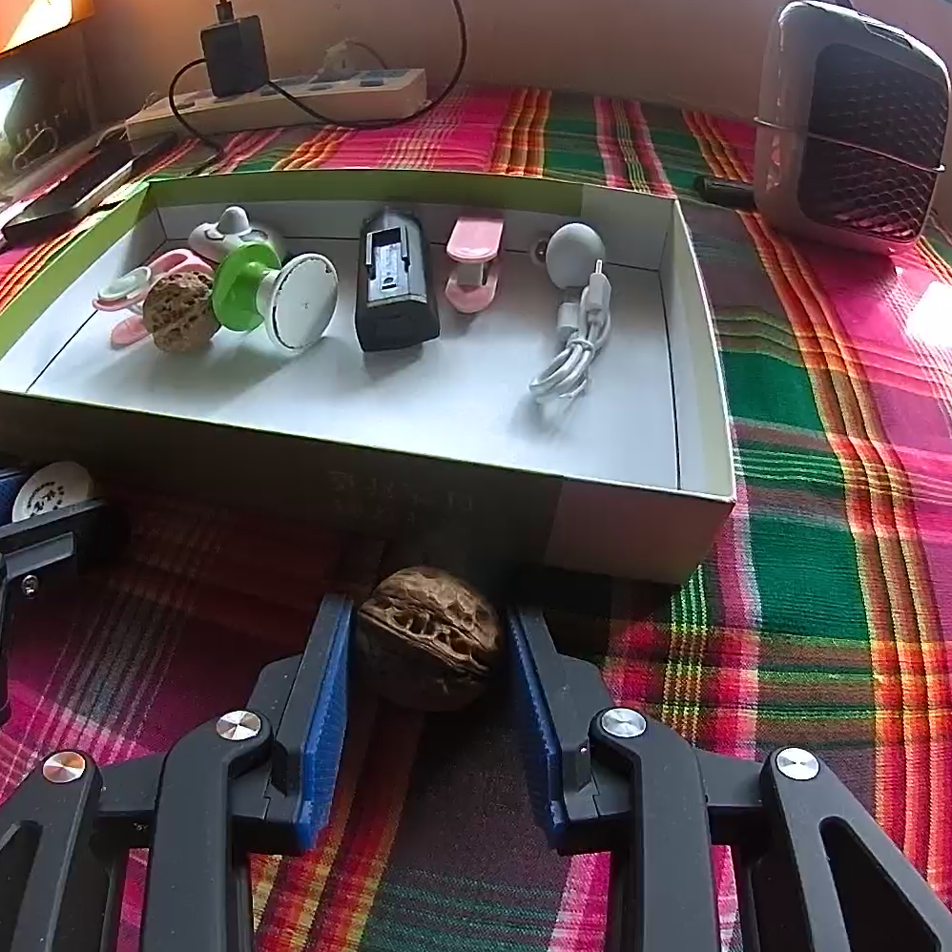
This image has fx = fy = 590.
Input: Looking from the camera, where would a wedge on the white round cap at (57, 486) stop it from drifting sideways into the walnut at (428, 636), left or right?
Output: right
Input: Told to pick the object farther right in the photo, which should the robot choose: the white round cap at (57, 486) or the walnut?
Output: the walnut
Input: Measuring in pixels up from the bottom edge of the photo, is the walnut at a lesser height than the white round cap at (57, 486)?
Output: yes
